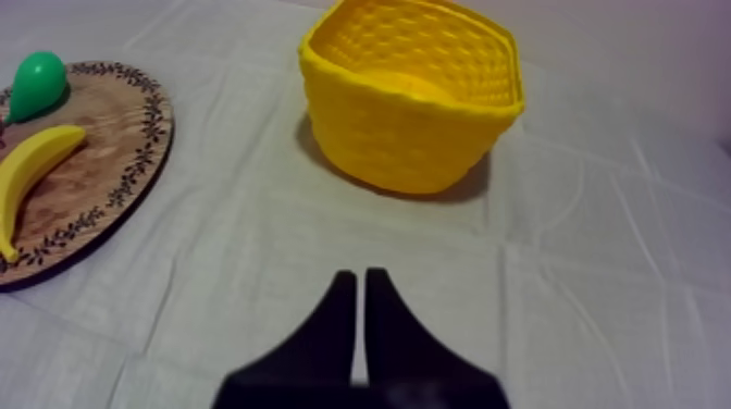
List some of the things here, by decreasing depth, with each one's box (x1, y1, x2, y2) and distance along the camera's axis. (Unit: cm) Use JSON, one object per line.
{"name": "round wooden board", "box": [0, 62, 173, 290], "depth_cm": 35.7}
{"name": "yellow banana", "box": [0, 125, 86, 262], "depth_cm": 27.7}
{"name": "yellow basket", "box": [299, 0, 524, 194], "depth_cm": 27.6}

